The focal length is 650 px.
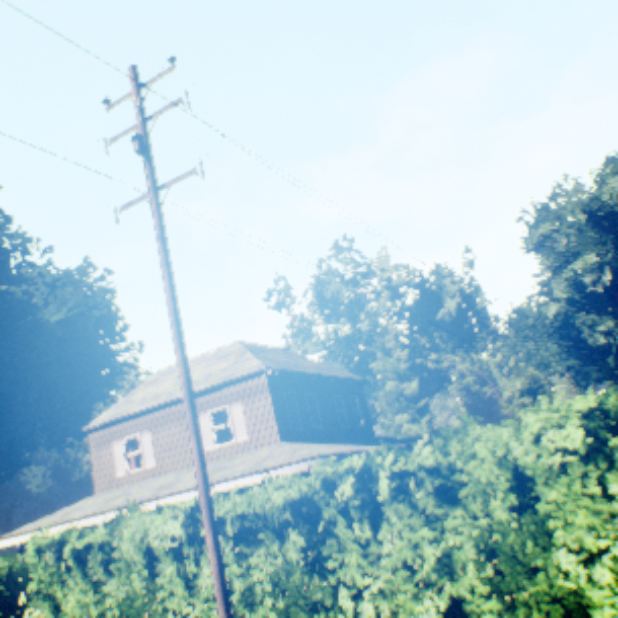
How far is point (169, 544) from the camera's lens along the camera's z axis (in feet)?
42.4

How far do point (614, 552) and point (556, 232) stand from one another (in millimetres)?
55641

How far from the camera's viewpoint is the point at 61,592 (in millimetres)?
14317

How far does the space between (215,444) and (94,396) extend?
25.8m

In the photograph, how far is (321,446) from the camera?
83.5 ft

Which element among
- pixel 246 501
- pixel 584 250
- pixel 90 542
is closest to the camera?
pixel 246 501

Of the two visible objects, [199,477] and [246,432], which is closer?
[199,477]

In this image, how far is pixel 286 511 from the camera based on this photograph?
39.9 ft

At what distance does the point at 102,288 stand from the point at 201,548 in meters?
35.9

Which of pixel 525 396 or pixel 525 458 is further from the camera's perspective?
pixel 525 396

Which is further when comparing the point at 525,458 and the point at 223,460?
the point at 223,460

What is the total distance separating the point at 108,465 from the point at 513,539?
23.9 m

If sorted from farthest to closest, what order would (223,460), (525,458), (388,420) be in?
1. (388,420)
2. (223,460)
3. (525,458)

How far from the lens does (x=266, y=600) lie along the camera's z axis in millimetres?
11841

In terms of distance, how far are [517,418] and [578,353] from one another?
14.5 m

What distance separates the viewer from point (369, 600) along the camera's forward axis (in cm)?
1139

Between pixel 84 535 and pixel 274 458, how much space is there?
1044cm

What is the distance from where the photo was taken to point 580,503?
32.5 feet

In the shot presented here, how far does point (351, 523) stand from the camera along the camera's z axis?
1298cm

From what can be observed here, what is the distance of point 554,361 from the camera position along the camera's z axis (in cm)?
6067

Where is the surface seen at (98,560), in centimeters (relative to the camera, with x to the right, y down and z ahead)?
(-456, 531, 1410)

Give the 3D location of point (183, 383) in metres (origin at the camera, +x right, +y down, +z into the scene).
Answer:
(-2.31, 1.31, 11.69)

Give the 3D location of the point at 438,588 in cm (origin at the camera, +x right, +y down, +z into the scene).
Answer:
(202, 445, 1115)
